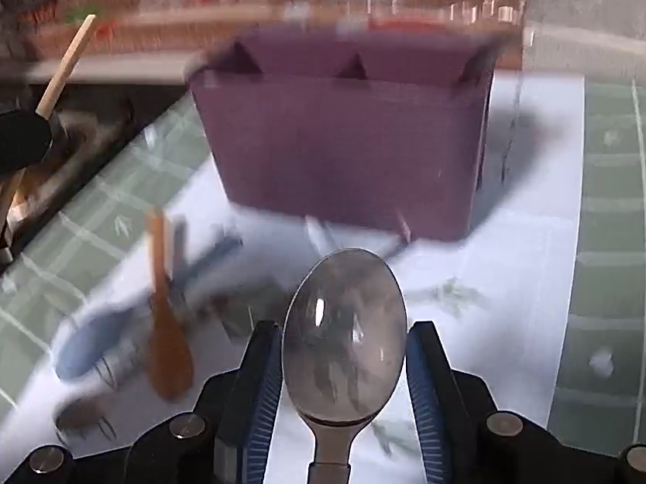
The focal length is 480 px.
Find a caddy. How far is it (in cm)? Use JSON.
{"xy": [347, 159], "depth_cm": 27.9}
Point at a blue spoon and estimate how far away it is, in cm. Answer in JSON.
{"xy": [99, 344], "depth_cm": 27.3}
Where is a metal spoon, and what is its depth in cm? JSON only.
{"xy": [343, 344], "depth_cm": 12.2}
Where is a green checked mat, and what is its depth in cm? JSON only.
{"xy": [626, 306], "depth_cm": 24.1}
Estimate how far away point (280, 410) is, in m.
0.233
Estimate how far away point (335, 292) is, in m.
0.133
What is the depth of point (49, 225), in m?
0.342
